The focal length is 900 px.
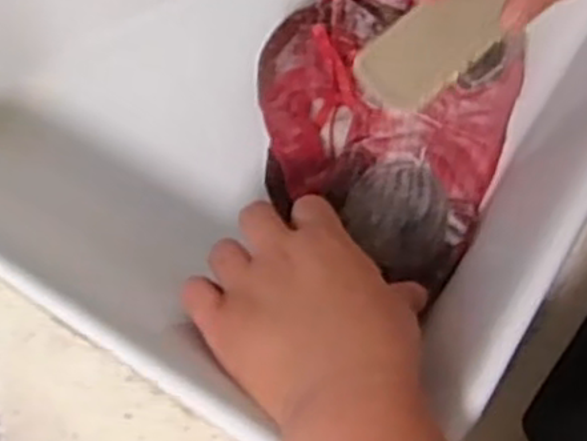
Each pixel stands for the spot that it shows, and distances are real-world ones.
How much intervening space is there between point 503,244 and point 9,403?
0.906 feet

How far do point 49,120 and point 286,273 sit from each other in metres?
0.218

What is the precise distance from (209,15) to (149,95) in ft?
0.210

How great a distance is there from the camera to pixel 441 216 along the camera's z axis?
0.467 metres

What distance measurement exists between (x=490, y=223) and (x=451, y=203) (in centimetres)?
2.5

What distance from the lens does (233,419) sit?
14.66 inches

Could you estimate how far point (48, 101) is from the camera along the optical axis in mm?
536

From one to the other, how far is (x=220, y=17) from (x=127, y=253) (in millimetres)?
159

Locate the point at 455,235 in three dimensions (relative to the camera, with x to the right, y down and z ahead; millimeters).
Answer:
(86, 7, 468)

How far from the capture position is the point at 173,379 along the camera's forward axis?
380 mm

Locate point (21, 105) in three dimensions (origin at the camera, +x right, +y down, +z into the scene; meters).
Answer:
(-0.155, -0.067, 0.533)

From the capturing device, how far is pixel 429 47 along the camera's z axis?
47.1 cm

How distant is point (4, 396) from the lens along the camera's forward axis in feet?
1.683

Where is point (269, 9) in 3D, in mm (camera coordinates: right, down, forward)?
(-15, -134, 567)

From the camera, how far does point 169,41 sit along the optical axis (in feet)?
1.804

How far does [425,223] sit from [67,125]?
0.714 ft

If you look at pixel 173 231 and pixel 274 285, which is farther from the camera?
pixel 173 231

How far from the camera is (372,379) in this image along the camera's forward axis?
338mm

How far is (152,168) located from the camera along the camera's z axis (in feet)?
1.738
